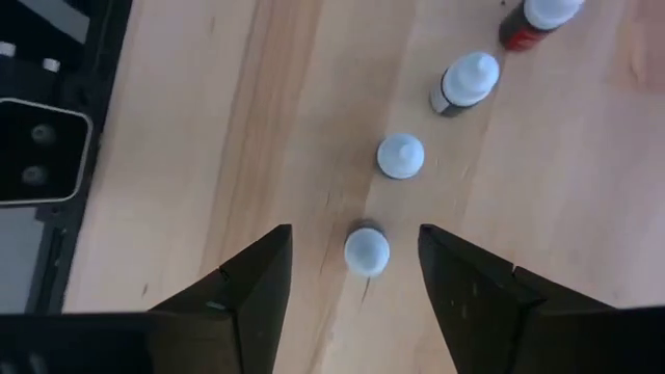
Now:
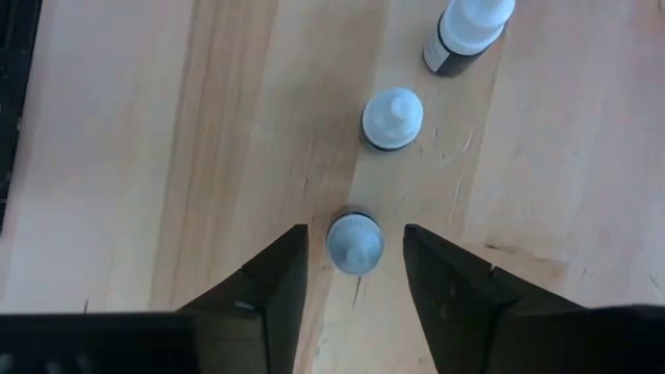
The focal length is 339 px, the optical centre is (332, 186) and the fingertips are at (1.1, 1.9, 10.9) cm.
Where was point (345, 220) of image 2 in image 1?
[359, 233]
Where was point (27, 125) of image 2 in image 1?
[107, 138]
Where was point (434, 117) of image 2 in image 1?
[437, 149]
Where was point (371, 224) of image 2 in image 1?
[380, 237]
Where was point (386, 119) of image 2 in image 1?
[395, 158]
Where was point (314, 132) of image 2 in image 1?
[337, 158]
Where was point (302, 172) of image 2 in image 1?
[325, 191]
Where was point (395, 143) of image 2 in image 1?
[402, 175]
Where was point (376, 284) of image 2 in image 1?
[383, 286]
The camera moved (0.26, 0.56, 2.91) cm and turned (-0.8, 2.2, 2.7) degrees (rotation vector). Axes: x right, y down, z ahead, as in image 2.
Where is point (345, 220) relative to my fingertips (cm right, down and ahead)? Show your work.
Match in image 1: (359, 233)
Lens distortion: small
Without the rotation = (359, 233) rotated by (0.8, -2.2, -2.7) degrees = (348, 227)
Disparity in y = 227 - 220 = 7 px, too small to triangulate
Depth by eye ≈ 10.1 cm
Right of the camera = (x - centre x) · depth / focal length = (345 - 332) · 10.1 / 339 = 0.4 cm
Down from the camera = (y - centre y) · depth / focal length = (220 - 186) · 10.1 / 339 = 1.0 cm
Offset = (right, down, depth) - fingertips = (0.4, 1.0, 10.1) - (1.1, 1.9, 10.9) = (-0.7, -0.9, -0.8) cm
If I closed now, would that point be between the fingertips? maybe
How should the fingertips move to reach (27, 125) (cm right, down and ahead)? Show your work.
Match in image 1: (107, 138)
Lens distortion: small
Without the rotation = (107, 138) rotated by (0.8, -2.2, -2.7) degrees = (85, 143)
Disparity in x = 85 - 27 = 58 px
Pixels from centre = 85 - 332 = -247 px
Depth = (focal length · move right - pixels from centre · move ahead) / disparity = (339 · 0.26 - (-247) · 2.91) / 58 = (88.14 - (-718.77)) / 58 = 806.91 / 58 = 13.9 cm
Right of the camera ≈ -12.7 cm
Down from the camera ≈ -2.6 cm
Offset = (right, down, depth) - fingertips = (-12.7, -2.6, 13.9) - (1.1, 1.9, 10.9) = (-13.8, -4.5, 3.0) cm
If I closed now, would that point be between the fingertips? no
